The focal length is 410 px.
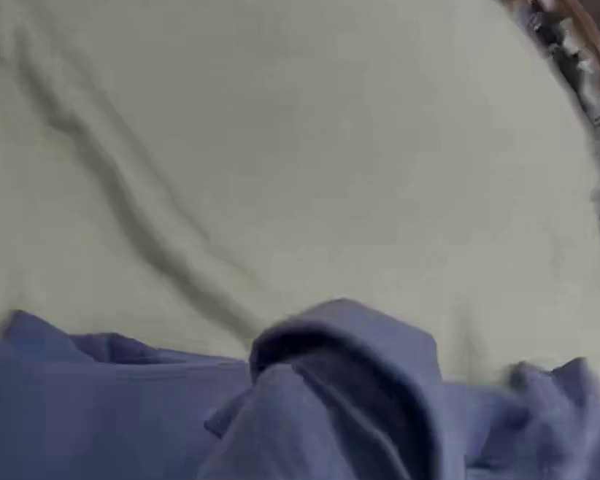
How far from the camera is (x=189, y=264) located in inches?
6.77

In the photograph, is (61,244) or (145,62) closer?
(61,244)

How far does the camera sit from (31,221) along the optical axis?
0.139 meters

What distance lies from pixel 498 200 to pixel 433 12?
29.3 centimetres

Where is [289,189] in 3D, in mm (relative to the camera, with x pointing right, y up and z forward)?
(-6, 27, 221)

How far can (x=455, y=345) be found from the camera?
25.8 centimetres

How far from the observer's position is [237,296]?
17.9 cm

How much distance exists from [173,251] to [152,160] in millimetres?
43

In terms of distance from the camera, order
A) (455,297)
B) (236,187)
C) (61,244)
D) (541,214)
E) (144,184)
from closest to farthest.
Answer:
(61,244) → (144,184) → (236,187) → (455,297) → (541,214)

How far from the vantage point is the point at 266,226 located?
0.203 m

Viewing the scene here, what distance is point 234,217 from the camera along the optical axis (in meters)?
0.194

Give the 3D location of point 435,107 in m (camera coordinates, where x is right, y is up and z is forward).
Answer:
(0.123, 0.128, 0.368)

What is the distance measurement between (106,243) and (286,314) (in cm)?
8.5

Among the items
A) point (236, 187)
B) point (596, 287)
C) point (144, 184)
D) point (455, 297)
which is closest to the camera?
point (144, 184)

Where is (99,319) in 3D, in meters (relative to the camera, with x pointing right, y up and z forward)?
(-0.075, -0.027, 0.143)

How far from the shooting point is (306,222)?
220mm

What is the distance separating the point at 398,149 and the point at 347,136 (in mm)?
52

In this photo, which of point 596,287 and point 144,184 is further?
point 596,287

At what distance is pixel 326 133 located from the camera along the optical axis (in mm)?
257

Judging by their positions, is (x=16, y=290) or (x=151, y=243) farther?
(x=151, y=243)

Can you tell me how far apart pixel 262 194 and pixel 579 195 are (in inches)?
26.33

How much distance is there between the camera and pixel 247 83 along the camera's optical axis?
0.762 feet
